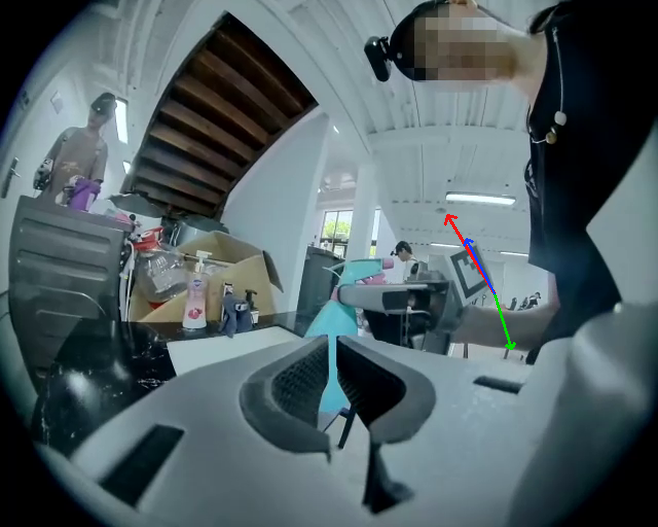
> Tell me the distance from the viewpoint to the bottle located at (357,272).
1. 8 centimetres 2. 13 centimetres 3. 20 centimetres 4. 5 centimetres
3.
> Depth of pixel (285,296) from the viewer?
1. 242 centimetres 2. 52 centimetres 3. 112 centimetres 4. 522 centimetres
3.
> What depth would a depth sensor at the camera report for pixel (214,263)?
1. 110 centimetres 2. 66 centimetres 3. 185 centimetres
2.
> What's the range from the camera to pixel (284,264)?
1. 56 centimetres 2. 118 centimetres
2.
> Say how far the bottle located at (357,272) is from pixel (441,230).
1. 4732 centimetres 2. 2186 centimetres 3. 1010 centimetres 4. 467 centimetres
4.
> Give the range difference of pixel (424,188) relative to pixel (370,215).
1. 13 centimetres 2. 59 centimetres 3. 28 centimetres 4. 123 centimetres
2.
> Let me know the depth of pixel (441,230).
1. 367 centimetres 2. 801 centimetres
1.
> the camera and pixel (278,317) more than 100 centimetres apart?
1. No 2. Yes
1.
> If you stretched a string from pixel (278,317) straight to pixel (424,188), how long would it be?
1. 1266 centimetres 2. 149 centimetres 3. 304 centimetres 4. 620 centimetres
3.
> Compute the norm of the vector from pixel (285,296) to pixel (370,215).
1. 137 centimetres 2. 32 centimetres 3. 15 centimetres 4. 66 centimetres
1.
